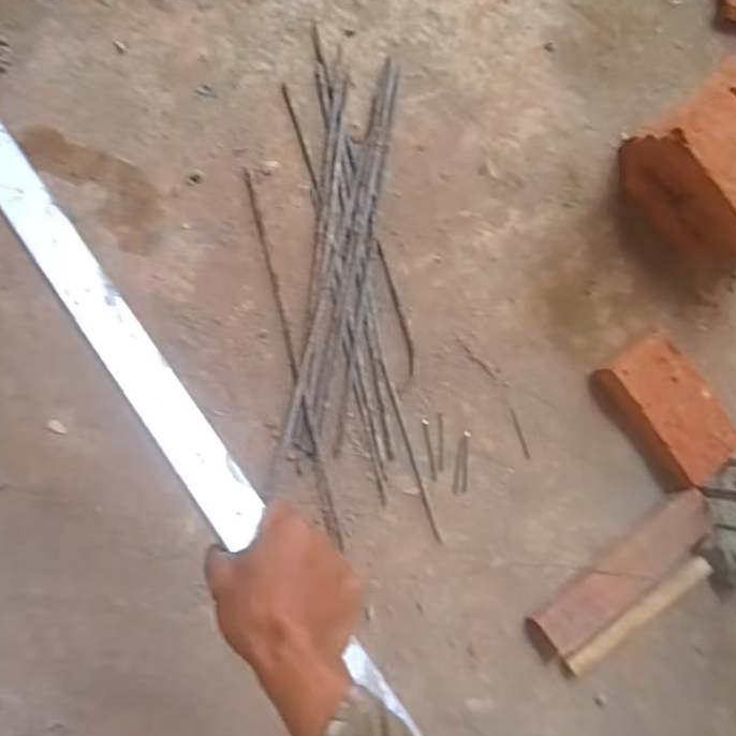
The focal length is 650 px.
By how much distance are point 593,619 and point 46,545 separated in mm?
675

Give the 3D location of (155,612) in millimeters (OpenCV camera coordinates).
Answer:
(-253, 288, 784)

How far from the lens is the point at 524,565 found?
859 millimetres

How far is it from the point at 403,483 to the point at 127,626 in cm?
37.6

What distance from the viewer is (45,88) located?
32.30 inches

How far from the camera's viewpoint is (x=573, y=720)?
0.868 meters

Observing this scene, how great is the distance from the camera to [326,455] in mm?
841

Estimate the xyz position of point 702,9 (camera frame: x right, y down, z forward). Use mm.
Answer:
(510, -549, 985)

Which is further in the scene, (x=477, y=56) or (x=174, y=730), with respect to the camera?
(x=477, y=56)

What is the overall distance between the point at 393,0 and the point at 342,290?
44.5cm

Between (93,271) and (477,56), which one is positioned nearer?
(93,271)

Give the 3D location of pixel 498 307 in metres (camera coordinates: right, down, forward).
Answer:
(0.178, -0.085, 0.900)

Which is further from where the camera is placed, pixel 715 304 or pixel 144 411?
pixel 715 304

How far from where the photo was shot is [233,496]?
0.471 metres

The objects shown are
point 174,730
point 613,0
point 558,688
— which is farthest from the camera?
point 613,0

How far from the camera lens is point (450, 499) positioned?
87.0 centimetres

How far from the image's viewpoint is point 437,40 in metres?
0.932

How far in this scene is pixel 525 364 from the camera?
90.0cm

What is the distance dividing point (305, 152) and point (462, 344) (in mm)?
339

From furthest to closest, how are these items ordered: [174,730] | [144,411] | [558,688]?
[558,688] > [174,730] > [144,411]

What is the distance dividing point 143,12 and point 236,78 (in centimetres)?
15.7

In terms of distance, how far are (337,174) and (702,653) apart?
800 mm

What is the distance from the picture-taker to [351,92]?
0.895 metres
